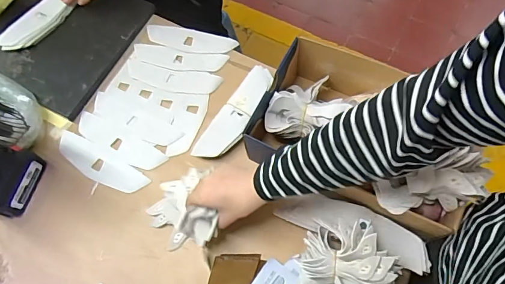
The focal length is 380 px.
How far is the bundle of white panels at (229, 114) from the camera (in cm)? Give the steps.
Opposite edges: (269, 70), (204, 157)
Physical span ≈ 20.1 cm
Apparent span = √((269 − 204)² + (157 − 70)²) = 109 px
Distance from the camera = focal length × physical span ÷ apparent span = 380 × 20.1 ÷ 109 = 70.1 cm
